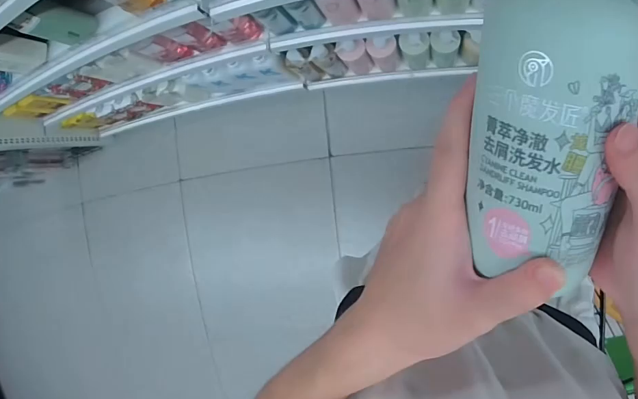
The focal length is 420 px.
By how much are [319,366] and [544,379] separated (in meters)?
0.16

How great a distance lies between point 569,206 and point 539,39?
0.07 metres

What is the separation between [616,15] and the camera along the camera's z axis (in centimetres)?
12.7

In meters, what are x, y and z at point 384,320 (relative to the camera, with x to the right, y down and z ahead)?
(0.035, 0.067, 0.225)

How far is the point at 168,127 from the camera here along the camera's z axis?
5.371 feet

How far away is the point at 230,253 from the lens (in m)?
1.59

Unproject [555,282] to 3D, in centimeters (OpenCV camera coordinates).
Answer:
(10.4, 3.5, 16.3)

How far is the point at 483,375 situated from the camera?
25.1cm

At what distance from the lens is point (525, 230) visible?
0.17 metres

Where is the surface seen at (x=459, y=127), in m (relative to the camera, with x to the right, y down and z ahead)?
(0.068, -0.037, 0.198)

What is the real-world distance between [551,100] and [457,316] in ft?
0.38

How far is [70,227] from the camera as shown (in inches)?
70.67

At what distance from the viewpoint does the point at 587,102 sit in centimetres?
13.7

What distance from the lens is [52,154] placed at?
1395mm

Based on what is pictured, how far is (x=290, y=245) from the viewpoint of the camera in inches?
59.74
